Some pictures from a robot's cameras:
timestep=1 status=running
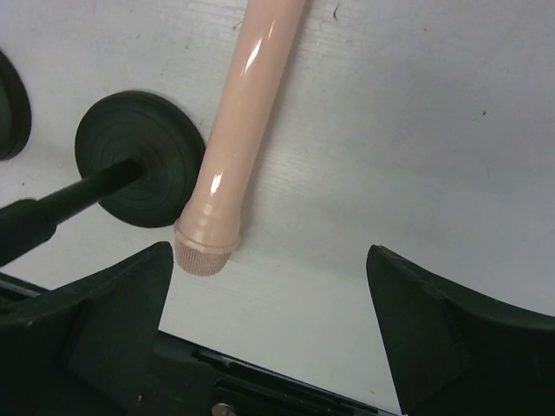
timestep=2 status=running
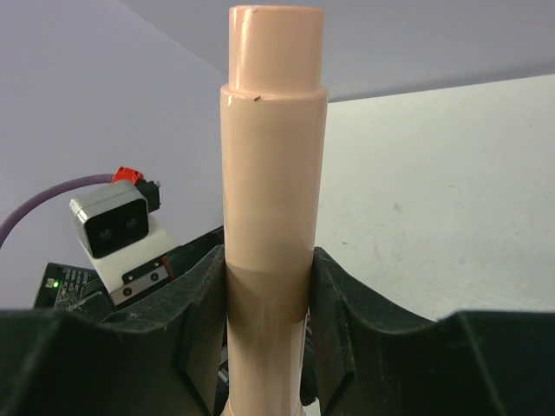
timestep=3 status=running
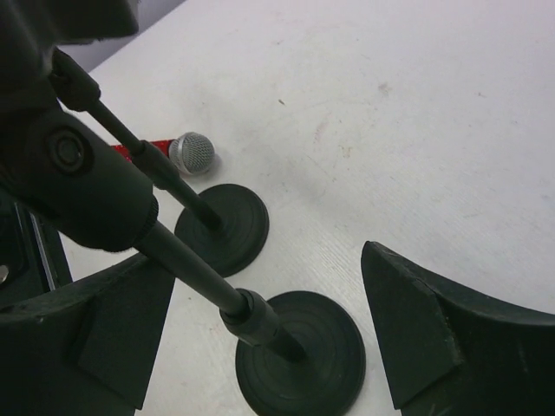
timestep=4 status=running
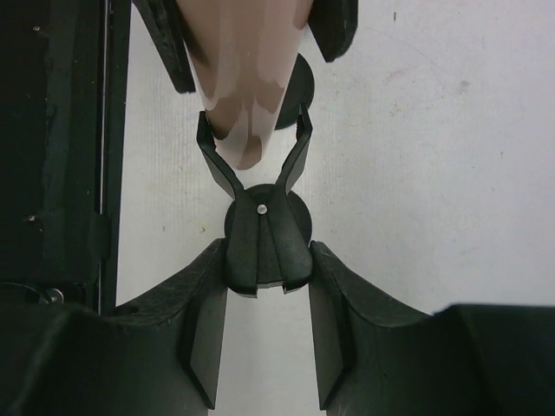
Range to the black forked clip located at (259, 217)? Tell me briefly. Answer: I'd estimate 13.2 cm.
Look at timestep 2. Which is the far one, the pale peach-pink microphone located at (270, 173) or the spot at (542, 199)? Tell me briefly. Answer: I'd go with the spot at (542, 199).
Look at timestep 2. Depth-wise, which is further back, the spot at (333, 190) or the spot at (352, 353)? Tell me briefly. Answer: The spot at (333, 190) is the more distant one.
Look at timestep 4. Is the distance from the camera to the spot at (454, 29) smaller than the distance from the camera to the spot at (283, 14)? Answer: no
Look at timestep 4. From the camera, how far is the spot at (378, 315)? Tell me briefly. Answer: Around 7.0 cm.
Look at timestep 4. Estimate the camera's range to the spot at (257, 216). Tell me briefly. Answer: About 13.2 cm from the camera.
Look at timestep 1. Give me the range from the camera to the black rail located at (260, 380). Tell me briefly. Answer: That's 34.9 cm.
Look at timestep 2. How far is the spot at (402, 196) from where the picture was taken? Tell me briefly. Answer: The depth is 65.0 cm.
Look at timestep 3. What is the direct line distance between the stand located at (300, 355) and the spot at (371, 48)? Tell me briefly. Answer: Somewhere around 38.4 cm.
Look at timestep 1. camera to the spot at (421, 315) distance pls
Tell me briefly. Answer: 9.3 cm, roughly.
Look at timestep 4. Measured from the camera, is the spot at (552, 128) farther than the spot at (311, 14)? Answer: yes
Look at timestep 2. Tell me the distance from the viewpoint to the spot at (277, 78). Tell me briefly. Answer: 8.1 cm, roughly.
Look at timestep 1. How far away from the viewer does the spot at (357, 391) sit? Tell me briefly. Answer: Around 32.7 cm.
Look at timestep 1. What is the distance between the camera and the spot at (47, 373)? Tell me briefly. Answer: I'd estimate 6.7 cm.
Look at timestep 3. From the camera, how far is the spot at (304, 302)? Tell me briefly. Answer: The spot at (304, 302) sits about 30.3 cm away.
